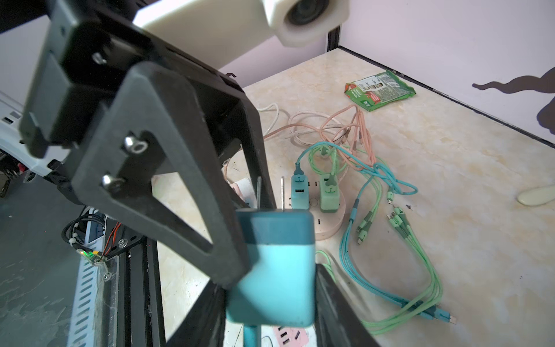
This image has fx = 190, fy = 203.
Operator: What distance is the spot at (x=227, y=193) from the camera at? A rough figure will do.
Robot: 8cm.
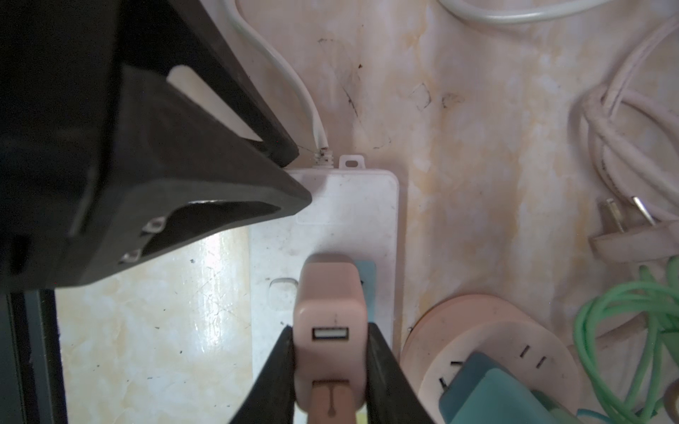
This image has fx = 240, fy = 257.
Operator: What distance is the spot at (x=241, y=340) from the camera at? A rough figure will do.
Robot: 16cm.
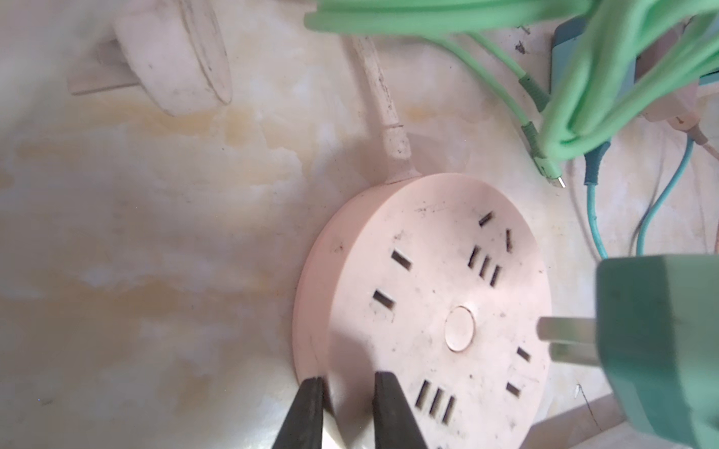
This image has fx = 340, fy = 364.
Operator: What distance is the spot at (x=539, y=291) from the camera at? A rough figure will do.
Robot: 14cm.
